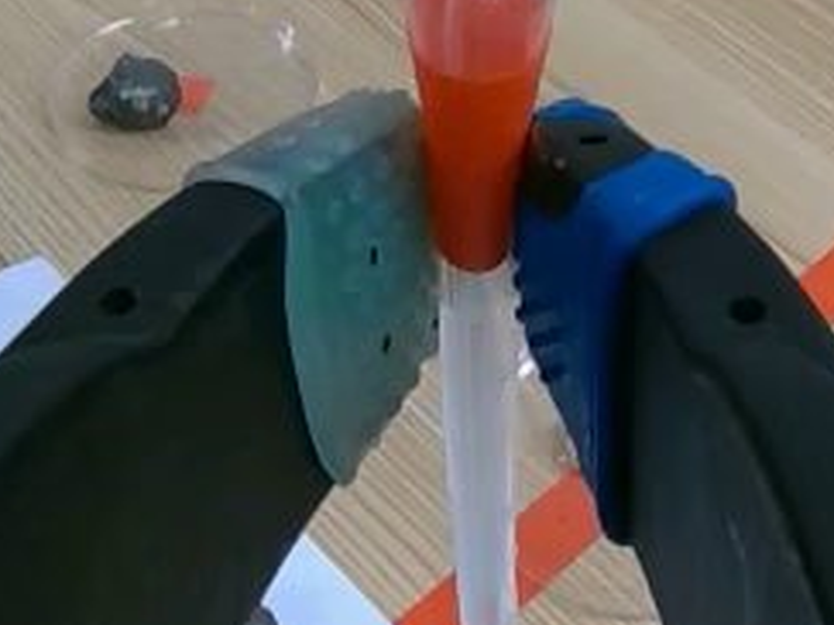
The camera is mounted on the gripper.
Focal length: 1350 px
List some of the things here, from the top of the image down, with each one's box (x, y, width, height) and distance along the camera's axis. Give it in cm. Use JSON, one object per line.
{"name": "clear petri dish", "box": [45, 10, 274, 182], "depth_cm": 48.6}
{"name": "black rock", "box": [86, 55, 96, 75], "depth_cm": 45.2}
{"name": "clear petri dish", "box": [408, 361, 251, 261], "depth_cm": 36.5}

